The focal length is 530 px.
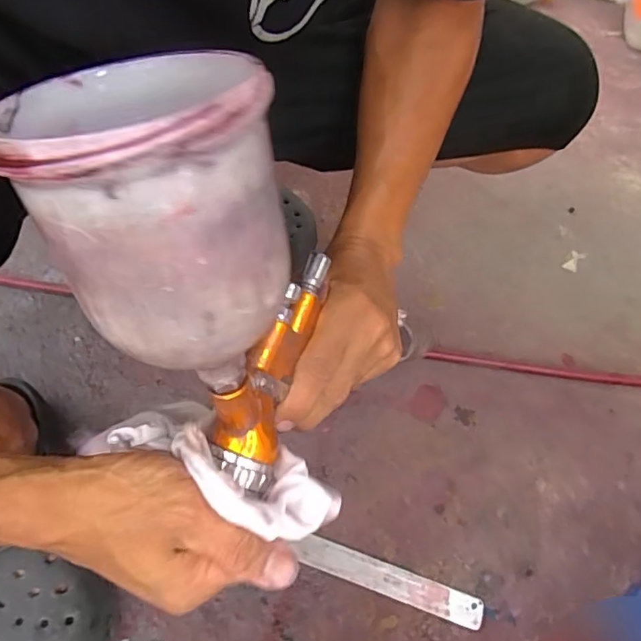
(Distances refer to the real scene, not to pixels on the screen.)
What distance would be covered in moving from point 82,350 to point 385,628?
41.3 centimetres

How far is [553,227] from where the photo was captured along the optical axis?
753 mm

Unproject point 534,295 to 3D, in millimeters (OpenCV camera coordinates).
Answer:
(276, -33, 675)

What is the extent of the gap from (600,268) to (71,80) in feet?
2.24

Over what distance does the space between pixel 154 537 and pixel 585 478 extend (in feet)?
1.48

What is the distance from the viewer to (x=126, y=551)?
10.17 inches

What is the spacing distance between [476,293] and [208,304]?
532 millimetres

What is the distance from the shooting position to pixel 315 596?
47.4 cm

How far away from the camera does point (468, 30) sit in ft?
1.24

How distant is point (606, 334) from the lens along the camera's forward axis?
0.63 meters

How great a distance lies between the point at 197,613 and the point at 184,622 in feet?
0.04

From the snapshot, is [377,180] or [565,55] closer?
[377,180]

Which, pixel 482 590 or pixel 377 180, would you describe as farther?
pixel 482 590

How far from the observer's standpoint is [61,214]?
0.17 m

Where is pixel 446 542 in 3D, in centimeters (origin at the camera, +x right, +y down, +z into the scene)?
(11.8, 20.7, 50.1)

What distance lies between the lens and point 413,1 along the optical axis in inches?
14.85

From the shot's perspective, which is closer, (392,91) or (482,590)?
(392,91)

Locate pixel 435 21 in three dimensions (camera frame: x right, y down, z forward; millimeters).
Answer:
(82, -212, 368)

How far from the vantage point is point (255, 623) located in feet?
1.50

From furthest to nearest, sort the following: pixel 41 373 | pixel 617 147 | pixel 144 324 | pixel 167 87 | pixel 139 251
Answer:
pixel 617 147 > pixel 41 373 > pixel 167 87 > pixel 144 324 > pixel 139 251

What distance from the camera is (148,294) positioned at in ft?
0.62

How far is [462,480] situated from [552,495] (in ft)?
0.29

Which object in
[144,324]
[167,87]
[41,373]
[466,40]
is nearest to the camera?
[144,324]
